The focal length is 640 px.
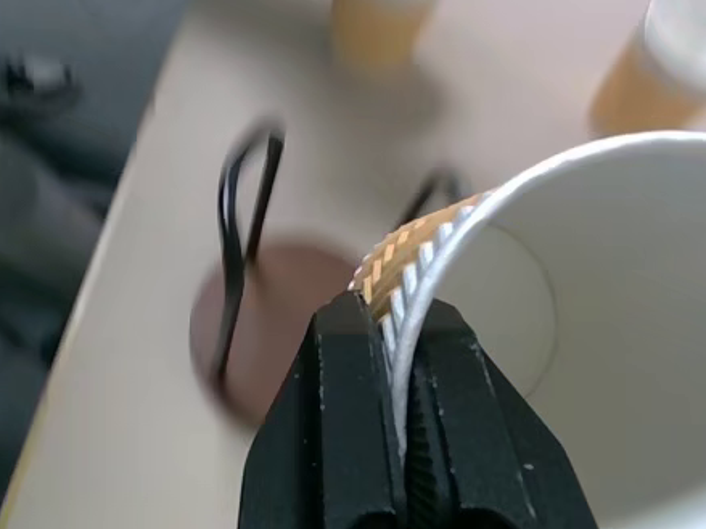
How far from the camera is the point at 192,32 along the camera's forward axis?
39.5 centimetres

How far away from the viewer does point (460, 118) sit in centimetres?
41.4

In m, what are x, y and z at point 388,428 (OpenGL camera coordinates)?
(0.003, -0.016, -0.064)

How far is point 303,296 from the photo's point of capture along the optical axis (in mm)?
323

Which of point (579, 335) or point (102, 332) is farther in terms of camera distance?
point (102, 332)

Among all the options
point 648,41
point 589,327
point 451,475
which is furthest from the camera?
point 648,41

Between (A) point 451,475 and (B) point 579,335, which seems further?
(B) point 579,335

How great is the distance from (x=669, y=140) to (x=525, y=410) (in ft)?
0.111

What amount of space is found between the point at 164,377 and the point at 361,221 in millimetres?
135

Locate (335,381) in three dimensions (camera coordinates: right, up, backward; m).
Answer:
(-0.002, -0.012, -0.067)

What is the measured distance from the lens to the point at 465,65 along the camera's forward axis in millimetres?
435

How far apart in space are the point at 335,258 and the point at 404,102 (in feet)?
0.425

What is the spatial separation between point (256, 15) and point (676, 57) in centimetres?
25.4

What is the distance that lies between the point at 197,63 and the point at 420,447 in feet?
1.192

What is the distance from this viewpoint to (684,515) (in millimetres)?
116

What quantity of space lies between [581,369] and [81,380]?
228mm

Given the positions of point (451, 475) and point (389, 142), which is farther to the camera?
point (389, 142)

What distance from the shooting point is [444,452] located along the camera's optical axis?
0.208ft

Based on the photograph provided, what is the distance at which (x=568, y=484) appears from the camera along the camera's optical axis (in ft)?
0.208

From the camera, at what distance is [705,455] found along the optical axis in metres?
0.118

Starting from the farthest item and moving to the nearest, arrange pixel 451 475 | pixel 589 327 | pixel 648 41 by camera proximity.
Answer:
pixel 648 41 > pixel 589 327 > pixel 451 475

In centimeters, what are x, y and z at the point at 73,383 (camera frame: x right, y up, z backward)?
(-12.8, -5.5, -28.6)

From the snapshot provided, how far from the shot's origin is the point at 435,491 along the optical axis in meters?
0.062
